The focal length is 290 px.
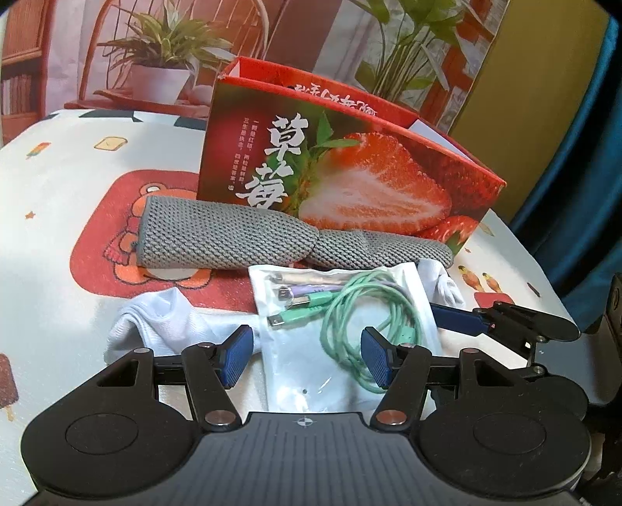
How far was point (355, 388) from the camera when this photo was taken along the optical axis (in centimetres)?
16.2

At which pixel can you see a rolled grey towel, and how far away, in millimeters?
(233, 241), 199 millimeters

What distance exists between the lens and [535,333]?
142 mm

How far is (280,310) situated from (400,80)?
0.606 m

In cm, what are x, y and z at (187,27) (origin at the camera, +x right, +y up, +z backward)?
(-23.5, 46.1, -39.0)

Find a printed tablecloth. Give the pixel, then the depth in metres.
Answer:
[78, 195], 0.204 metres

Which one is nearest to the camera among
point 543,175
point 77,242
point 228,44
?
point 77,242

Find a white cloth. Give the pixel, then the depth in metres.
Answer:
(156, 323), 0.124 metres

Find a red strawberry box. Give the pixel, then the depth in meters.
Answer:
(342,175), 0.225 meters

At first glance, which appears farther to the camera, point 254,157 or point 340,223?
point 340,223

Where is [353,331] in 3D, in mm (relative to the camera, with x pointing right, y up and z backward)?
(31, -47, -184)

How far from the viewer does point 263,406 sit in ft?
0.469

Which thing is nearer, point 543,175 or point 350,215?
point 350,215

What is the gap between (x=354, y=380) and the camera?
165 millimetres

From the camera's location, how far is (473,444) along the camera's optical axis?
44 mm

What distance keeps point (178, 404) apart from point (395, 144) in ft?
0.760

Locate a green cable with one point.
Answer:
(350, 311)

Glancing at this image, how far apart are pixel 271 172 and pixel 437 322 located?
0.177 meters

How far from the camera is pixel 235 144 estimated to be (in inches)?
7.62

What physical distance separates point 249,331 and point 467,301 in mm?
255

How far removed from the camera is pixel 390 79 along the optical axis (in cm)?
53.1

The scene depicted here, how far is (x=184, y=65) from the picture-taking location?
17.73 inches
